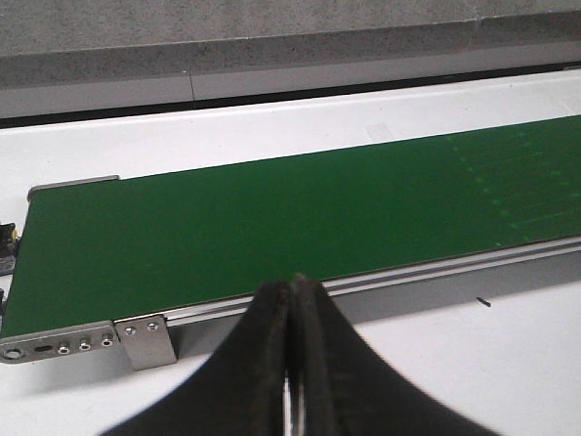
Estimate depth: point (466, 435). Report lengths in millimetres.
61mm.
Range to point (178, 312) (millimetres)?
348mm.
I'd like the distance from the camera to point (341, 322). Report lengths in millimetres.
95mm.
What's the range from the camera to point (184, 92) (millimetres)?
618mm.
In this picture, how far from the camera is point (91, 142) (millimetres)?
583mm.
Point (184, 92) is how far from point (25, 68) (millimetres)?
180mm.
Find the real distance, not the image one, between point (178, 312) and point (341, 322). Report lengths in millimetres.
273mm.
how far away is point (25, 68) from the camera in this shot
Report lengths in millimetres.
549mm.
